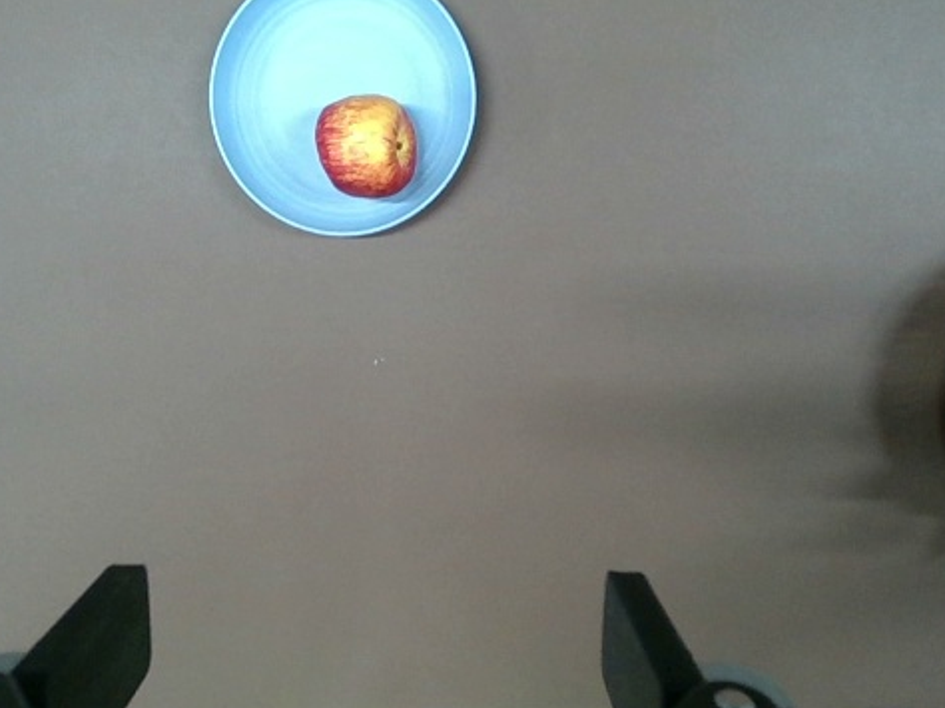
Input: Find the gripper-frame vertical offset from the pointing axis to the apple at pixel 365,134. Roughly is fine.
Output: It's 16 cm up in the gripper's frame.
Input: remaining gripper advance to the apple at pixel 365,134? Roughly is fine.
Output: Close to 38 cm.
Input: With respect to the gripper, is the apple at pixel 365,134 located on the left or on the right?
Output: Left for the apple at pixel 365,134.
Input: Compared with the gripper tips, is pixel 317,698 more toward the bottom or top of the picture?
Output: Pixel 317,698 is closer to the bottom edge than the gripper tips.
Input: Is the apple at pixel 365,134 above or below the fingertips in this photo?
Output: In the photo, the apple at pixel 365,134 is above the fingertips.
